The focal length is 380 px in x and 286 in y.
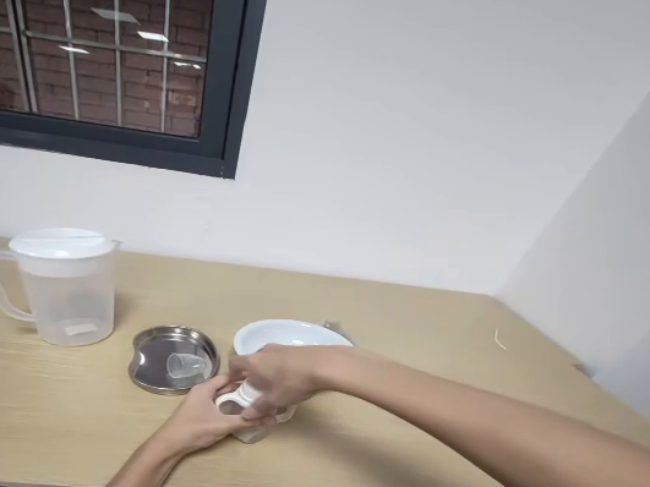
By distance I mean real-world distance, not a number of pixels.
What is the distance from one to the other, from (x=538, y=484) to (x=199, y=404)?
1.007 feet

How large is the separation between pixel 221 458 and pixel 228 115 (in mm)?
914

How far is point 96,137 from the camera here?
2.997 feet

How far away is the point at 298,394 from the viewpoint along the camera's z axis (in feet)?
1.013

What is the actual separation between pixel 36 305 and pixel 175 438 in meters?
0.360

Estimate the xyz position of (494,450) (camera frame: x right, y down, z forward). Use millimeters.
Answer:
(109, 172, 230)

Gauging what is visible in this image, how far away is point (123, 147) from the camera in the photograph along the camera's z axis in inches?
36.39

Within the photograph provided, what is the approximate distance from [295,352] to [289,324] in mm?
275

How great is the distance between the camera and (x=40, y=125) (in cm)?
87.7

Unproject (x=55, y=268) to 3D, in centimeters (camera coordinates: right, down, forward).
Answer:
(-37.3, 3.9, 47.9)

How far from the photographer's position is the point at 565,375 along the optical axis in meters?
0.807

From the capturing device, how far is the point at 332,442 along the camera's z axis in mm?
430

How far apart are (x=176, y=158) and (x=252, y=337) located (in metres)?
0.644

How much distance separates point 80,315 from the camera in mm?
538

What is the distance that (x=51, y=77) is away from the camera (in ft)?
5.608

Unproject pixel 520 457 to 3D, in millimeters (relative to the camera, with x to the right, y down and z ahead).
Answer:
(121, 172, 224)

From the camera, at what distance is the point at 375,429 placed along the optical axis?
0.462m
